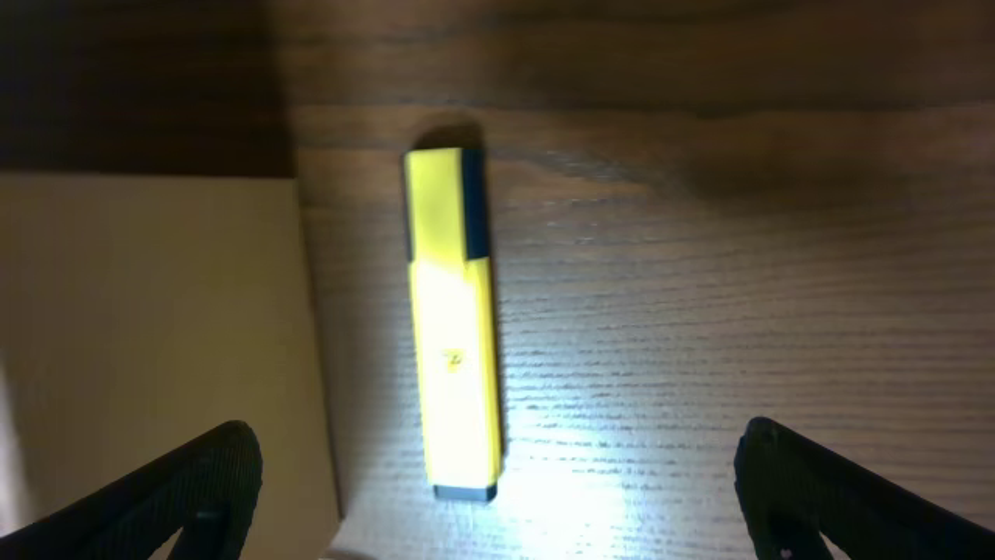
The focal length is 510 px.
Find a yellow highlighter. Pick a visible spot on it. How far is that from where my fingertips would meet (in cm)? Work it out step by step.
Where the fingertips would meet: pixel (491, 463), depth ≈ 9.5 cm
Yellow highlighter: pixel (443, 171), depth ≈ 14.6 cm
Forward = object depth - fingertip depth = 14.6 - 9.5 = 5.1 cm
Right of the fingertips ≈ -1.4 cm
Down from the fingertips ≈ -6.5 cm
Total distance = √(forward² + right² + down²) = √(5.1² + (-1.4)² + (-6.5)²) = 8.4 cm
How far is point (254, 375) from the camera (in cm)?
14.7
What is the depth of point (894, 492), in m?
0.065
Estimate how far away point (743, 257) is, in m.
0.147
